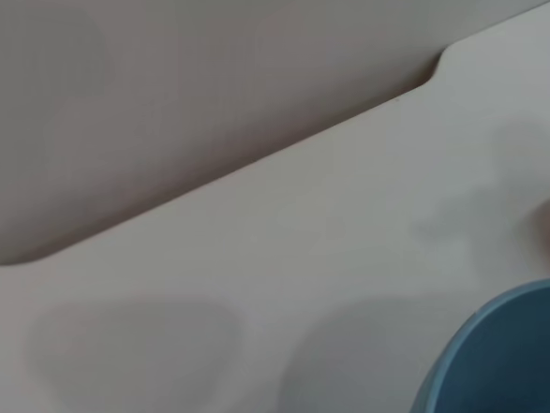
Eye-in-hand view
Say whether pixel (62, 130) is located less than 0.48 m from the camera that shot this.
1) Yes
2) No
1) Yes
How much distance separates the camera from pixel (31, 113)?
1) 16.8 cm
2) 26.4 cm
2) 26.4 cm
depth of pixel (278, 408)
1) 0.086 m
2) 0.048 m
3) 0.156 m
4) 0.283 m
4) 0.283 m
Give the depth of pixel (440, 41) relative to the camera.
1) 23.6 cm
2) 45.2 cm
2) 45.2 cm
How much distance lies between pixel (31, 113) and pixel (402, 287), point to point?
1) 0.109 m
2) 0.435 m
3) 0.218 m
3) 0.218 m
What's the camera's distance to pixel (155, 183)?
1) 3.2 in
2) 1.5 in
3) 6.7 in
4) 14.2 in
4) 14.2 in
